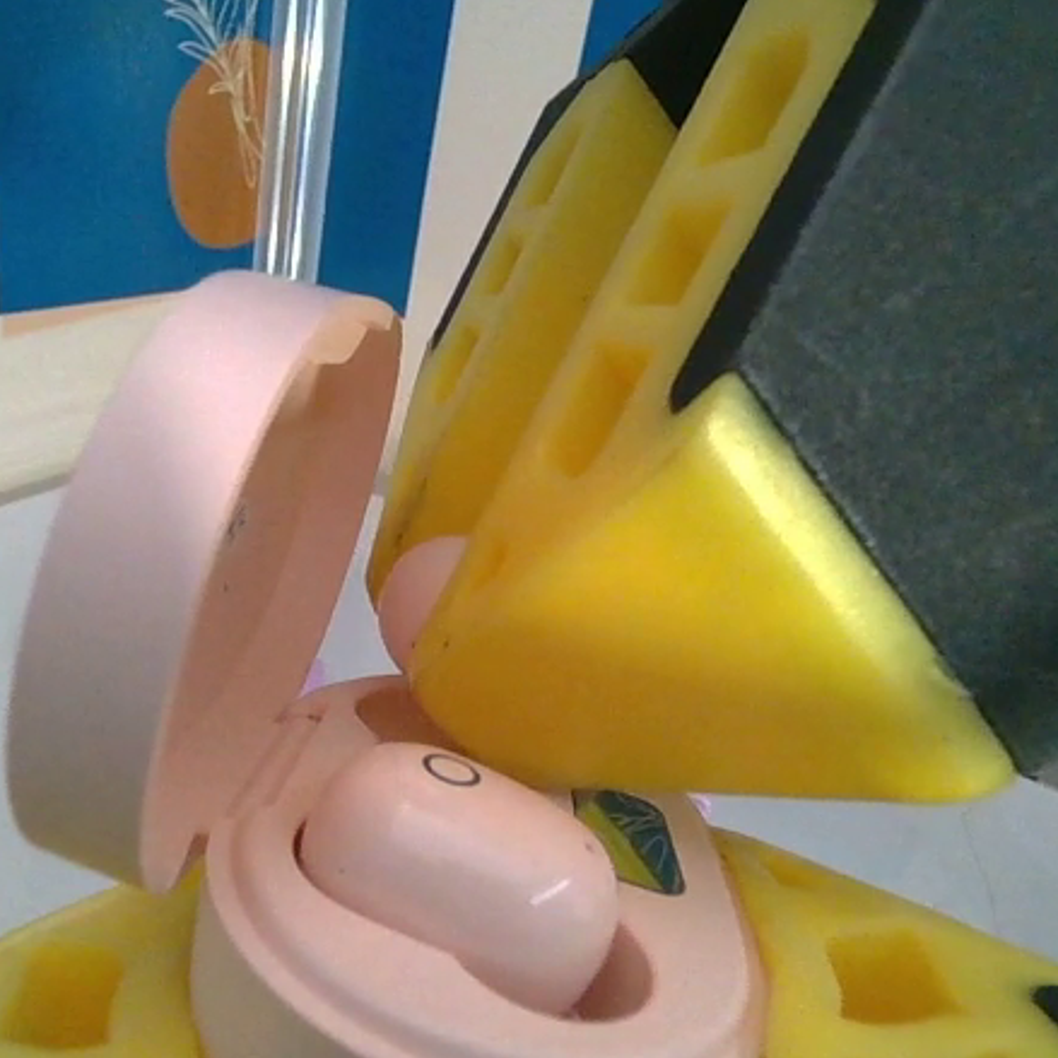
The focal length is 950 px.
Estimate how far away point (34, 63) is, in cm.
59.5
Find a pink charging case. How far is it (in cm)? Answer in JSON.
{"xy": [177, 625], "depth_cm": 4.5}
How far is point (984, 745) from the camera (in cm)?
5.9
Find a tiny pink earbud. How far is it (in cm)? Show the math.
Pixel: (425, 842)
Edge pixels: (329, 786), (610, 945)
Apparent size = √((610 - 329)² + (945 - 786)²) = 323 px
Physical size ≈ 2.0 cm
Depth = focal length · physical size / apparent size = 950 · 2.0 / 323 = 5.9 cm
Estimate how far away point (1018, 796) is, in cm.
57.4
